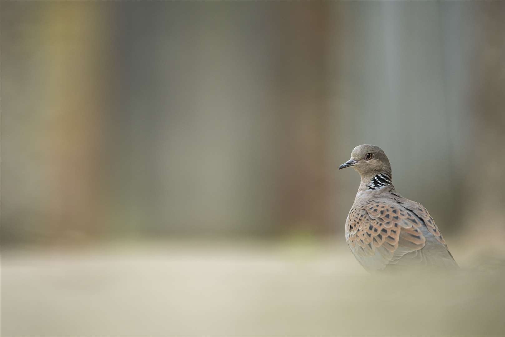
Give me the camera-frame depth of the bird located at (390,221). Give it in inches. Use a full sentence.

Along the camera's viewing axis, the bird located at (390,221) is 25in out.

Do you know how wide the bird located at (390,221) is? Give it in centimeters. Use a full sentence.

Side to side, the width of the bird located at (390,221) is about 8cm.

